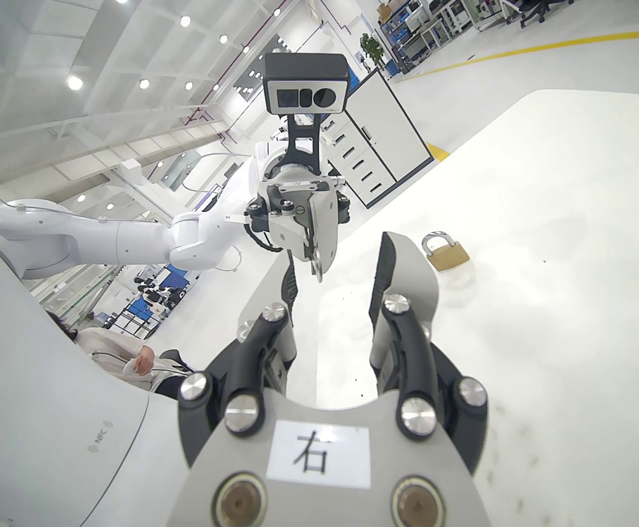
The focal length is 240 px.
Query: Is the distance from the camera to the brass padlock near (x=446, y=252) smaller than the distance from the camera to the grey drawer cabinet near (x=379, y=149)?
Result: Yes
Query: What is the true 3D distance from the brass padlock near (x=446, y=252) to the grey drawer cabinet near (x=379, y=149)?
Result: ~186.3cm
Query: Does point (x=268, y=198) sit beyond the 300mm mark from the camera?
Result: No
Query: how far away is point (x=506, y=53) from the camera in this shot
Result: ~269.5cm
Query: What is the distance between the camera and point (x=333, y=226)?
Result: ~18.9cm
